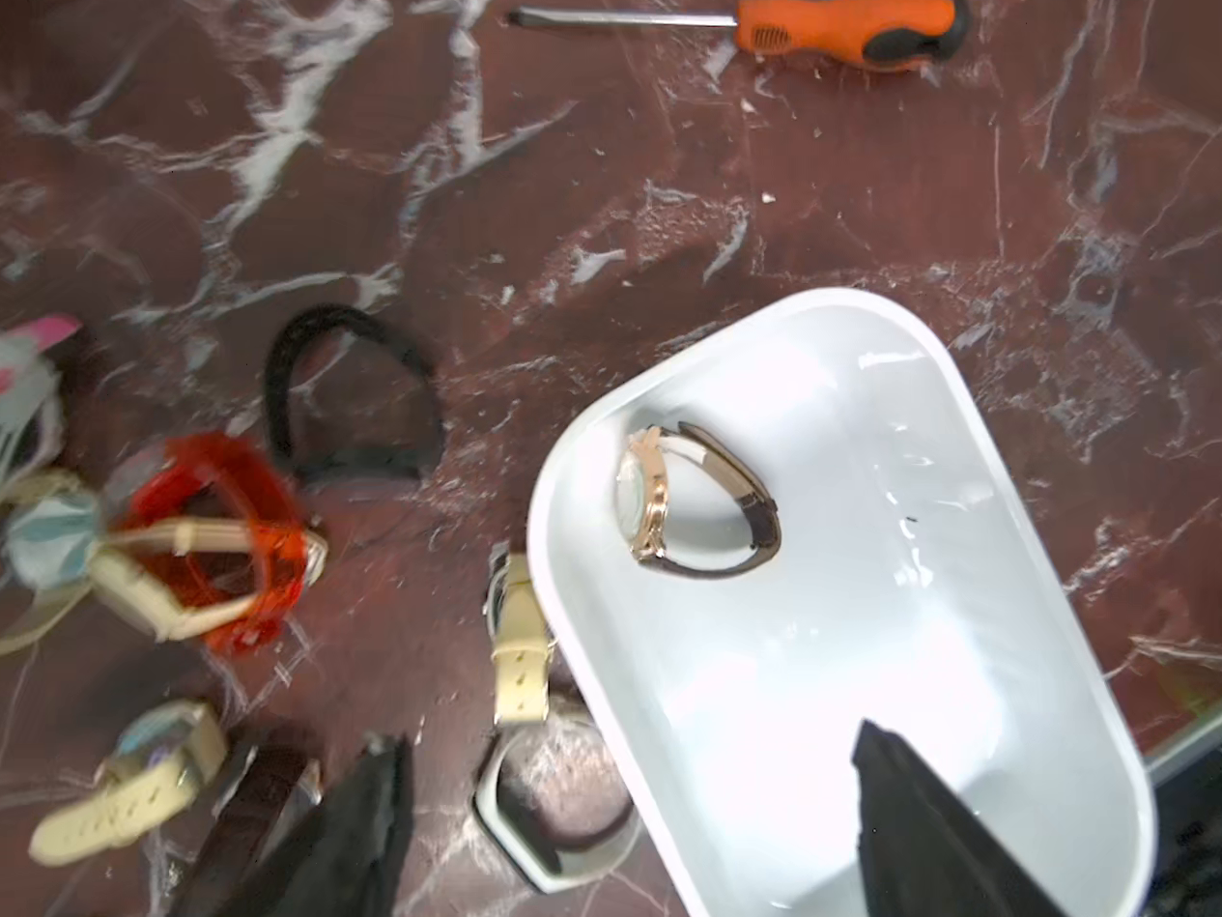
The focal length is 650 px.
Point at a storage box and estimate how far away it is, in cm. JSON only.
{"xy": [862, 619], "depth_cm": 28.6}
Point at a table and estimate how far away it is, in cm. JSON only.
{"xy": [709, 165], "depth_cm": 29.2}
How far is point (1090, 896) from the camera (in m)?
0.23
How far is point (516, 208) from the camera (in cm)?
28.1
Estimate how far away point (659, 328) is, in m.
0.29
